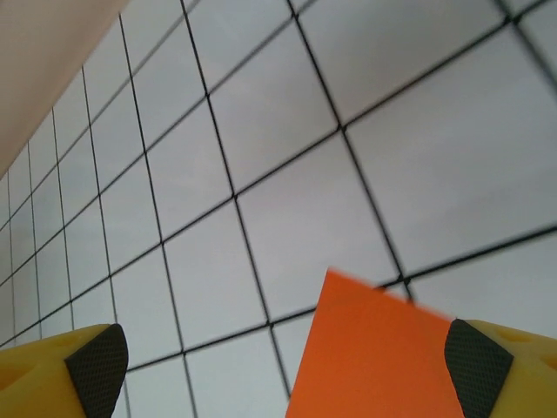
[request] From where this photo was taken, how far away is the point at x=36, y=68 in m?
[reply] 0.484 meters
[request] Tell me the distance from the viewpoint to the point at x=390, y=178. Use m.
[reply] 0.199 meters
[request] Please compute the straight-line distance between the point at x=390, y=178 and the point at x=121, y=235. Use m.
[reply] 0.290 meters
